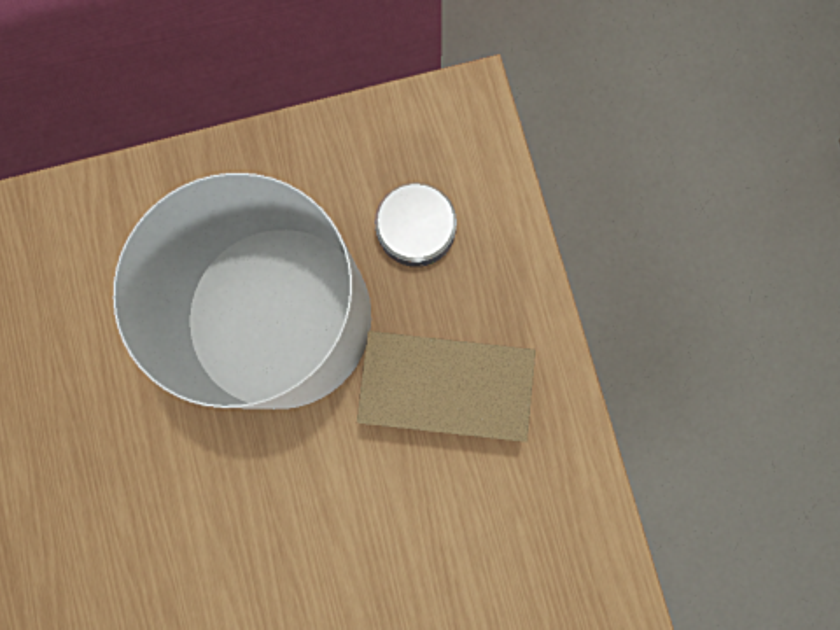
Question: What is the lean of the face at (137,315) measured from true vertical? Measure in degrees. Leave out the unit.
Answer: 0

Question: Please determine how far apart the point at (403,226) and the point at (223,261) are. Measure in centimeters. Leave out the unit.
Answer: 20.0

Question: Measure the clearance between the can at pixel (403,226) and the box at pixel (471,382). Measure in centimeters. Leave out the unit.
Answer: 8.0

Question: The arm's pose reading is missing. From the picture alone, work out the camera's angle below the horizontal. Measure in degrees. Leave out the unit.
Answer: 82

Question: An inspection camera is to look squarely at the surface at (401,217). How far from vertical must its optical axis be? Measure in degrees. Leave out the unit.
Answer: 0

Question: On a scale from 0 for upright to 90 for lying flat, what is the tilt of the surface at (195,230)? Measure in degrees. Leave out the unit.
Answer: 0

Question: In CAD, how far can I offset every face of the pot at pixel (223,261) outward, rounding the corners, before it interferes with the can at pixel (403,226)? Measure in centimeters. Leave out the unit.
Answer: 3.4

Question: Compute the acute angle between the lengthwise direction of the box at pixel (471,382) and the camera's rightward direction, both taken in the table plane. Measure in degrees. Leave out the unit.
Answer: 7

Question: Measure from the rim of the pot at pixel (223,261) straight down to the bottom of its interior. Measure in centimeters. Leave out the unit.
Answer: 17.2

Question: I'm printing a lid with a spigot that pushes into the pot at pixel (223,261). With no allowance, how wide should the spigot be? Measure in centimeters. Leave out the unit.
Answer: 19.2

